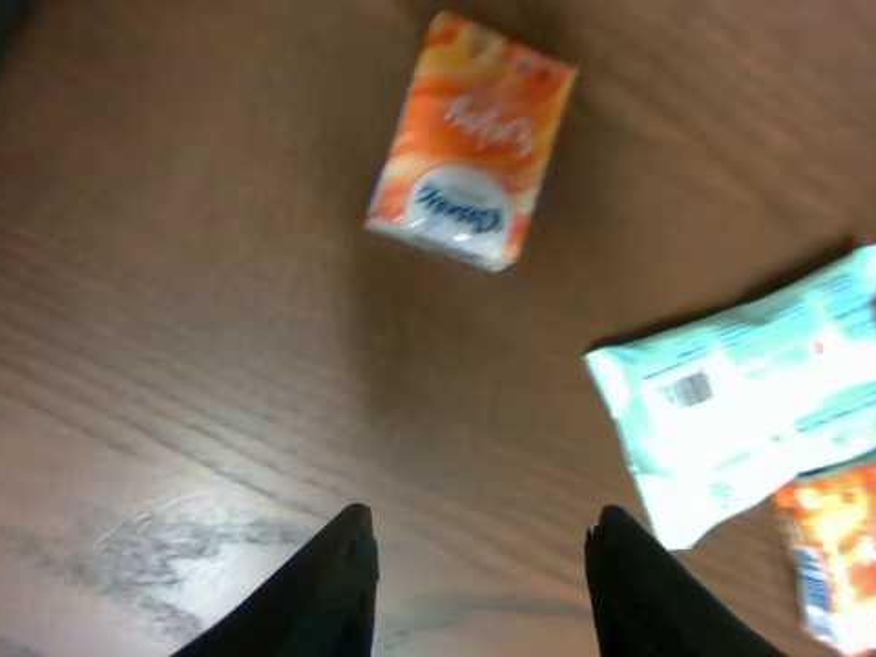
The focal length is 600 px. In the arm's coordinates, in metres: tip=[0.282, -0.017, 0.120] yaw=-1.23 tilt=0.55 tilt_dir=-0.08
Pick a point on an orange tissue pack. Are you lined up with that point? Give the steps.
Orange tissue pack: pixel (455, 199)
Going straight down, the gripper lands at: (387, 431)
Error right in the image ~ 0.018 m
Error up in the image ~ 0.081 m
Image right, in the arm's axes = (cos(yaw), sin(yaw)) = (cos(-1.23), sin(-1.23)) = (0.334, -0.942)
Image up, in the arm's axes = (-sin(yaw), cos(yaw)) = (0.942, 0.334)
Move = error right * image right + error up * image up = 0.018 * (0.334, -0.942) + 0.081 * (0.942, 0.334) = (0.082, 0.010) m
Target = tip + move = (0.282, -0.017) + (0.082, 0.010) = (0.364, -0.007) m
Distance to move = sqrt(0.082**2 + 0.010**2) = 0.083 m
Lined up (within 0.02 m)? 0.083 >= 0.02, so no
